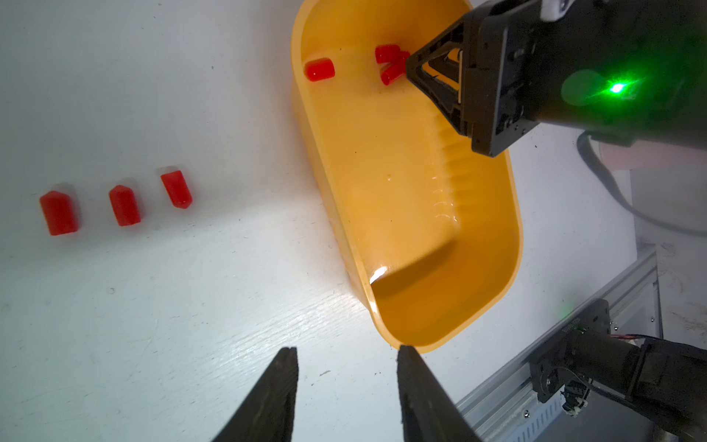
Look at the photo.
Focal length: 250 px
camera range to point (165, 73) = 0.168 m
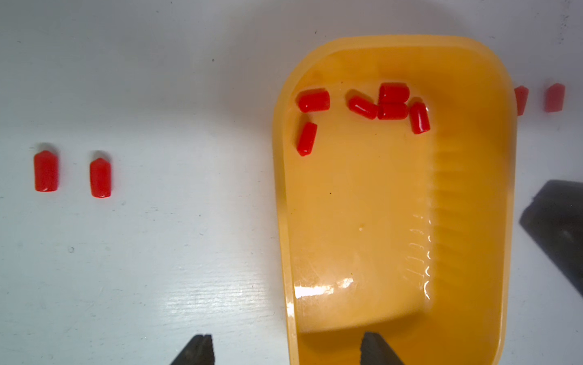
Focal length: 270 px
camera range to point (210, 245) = 0.209 m
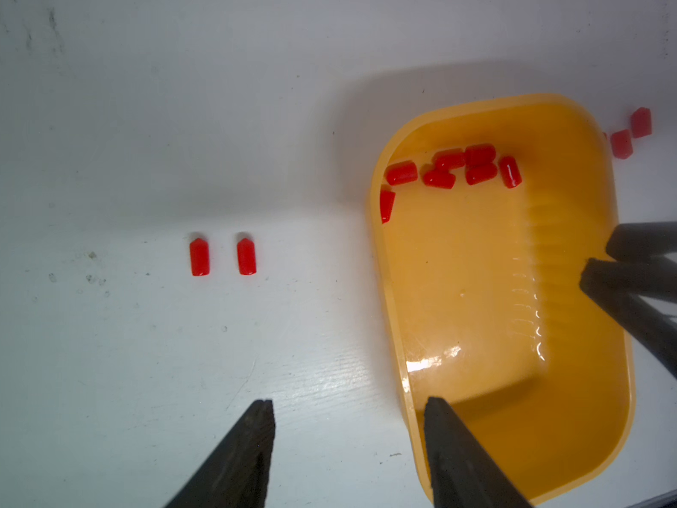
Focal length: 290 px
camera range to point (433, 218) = 0.227 m
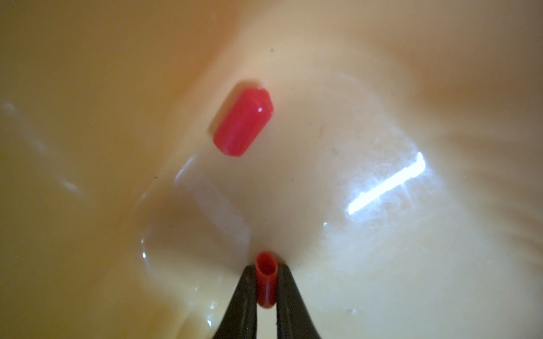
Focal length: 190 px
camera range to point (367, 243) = 0.081 m
